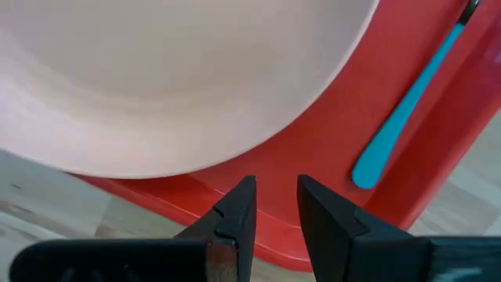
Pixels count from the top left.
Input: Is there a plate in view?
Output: Yes.
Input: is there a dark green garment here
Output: No.
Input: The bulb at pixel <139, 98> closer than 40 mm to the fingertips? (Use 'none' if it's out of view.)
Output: none
